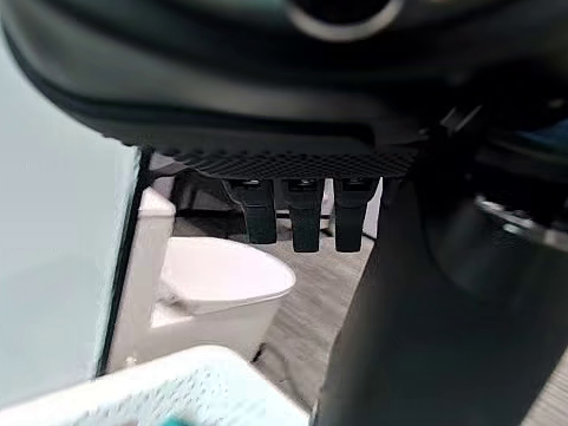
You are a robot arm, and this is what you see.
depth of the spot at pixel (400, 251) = 2.6 inches
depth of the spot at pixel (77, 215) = 9.8 inches
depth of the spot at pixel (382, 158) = 3.0 inches
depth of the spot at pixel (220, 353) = 12.6 inches
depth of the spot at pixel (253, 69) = 2.3 inches
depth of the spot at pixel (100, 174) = 9.7 inches
